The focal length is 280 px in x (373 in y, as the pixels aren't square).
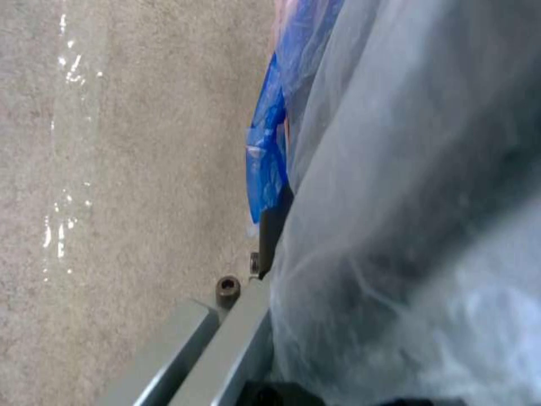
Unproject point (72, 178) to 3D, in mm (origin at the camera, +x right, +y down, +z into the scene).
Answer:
(-218, -20, 300)

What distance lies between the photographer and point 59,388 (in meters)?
0.325

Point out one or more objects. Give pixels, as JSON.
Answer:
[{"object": "clear bag", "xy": [394, 213]}]

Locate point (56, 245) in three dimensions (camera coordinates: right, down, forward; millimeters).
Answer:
(-240, 36, 305)

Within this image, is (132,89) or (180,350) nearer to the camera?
(180,350)

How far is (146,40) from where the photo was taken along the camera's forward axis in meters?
0.300

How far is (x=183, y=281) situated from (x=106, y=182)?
0.413 ft

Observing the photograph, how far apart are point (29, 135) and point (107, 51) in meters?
0.104

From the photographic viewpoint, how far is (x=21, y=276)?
299mm

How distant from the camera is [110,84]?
29.7 cm

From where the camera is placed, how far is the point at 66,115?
0.290m

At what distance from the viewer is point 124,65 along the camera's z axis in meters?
0.298

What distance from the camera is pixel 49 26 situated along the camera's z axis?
276 mm

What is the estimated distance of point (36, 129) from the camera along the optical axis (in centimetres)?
28.5

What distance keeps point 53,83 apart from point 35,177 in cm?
7.8

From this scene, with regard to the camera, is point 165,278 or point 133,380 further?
point 165,278

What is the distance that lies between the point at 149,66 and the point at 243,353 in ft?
0.990
